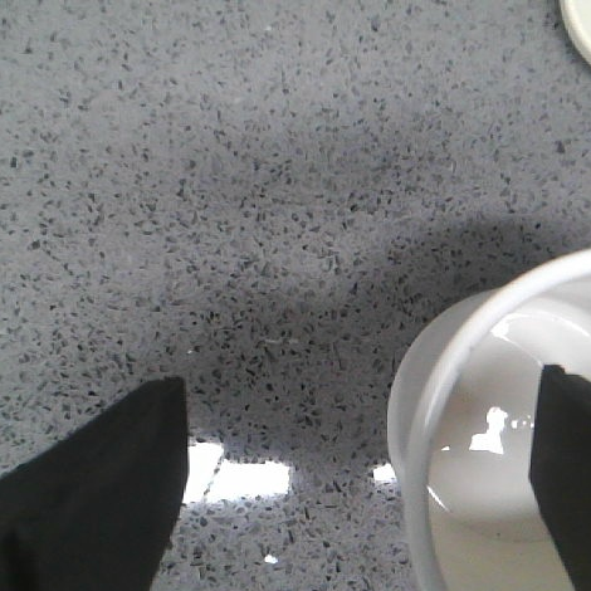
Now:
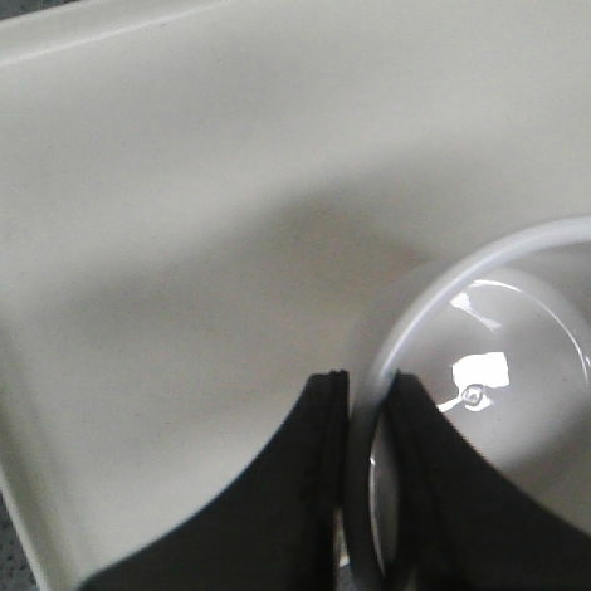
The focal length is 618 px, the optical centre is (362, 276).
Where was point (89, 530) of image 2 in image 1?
out of view
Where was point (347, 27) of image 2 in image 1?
out of view
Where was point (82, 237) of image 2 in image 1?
out of view
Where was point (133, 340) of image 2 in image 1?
out of view
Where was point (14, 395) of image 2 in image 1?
out of view
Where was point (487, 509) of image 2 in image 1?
on the gripper
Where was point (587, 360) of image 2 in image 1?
out of view
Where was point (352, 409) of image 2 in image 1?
on the gripper
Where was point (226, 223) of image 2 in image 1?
out of view
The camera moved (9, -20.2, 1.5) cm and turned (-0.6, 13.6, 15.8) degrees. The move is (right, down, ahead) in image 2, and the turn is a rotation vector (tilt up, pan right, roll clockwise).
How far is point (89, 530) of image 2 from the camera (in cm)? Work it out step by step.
Match in image 1: out of view, so can't triangulate
Depth ≈ 20.8 cm
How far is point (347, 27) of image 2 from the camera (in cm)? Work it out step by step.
Match in image 1: out of view, so can't triangulate
Depth ≈ 25.0 cm
